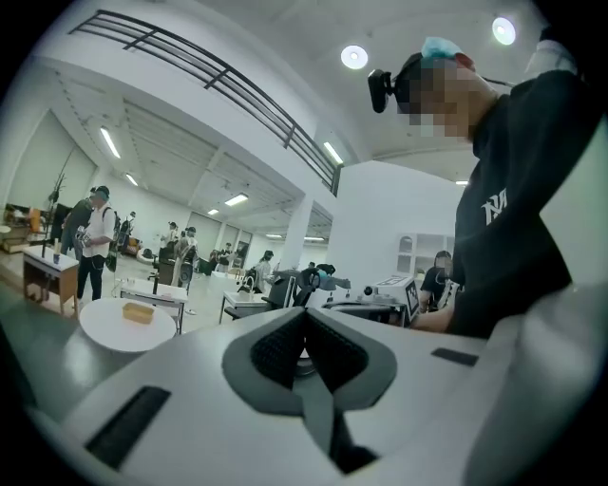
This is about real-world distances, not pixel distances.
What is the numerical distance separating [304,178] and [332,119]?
88.83 inches

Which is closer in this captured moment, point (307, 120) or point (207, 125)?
point (207, 125)

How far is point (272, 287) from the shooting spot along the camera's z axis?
5.150 feet

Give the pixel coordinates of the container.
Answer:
(137, 311)

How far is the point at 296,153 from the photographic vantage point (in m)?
2.36

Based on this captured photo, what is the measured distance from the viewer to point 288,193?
2988 millimetres

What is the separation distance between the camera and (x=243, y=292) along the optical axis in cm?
196.5

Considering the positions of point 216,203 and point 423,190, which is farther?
point 216,203

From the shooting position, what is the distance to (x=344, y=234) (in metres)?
2.75

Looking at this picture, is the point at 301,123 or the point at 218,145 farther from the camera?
the point at 301,123

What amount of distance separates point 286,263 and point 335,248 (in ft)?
3.55

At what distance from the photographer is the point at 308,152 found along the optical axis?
8.733 ft

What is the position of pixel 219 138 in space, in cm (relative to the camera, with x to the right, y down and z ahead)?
(-99.2, -124.2, 134.1)

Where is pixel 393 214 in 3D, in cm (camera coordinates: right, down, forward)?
(154.9, -47.2, 221.4)

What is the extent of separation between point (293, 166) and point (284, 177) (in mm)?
279

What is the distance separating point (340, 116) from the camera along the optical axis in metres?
3.06

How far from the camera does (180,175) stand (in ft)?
9.30

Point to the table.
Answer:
[106,330]

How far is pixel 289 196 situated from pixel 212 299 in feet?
10.52
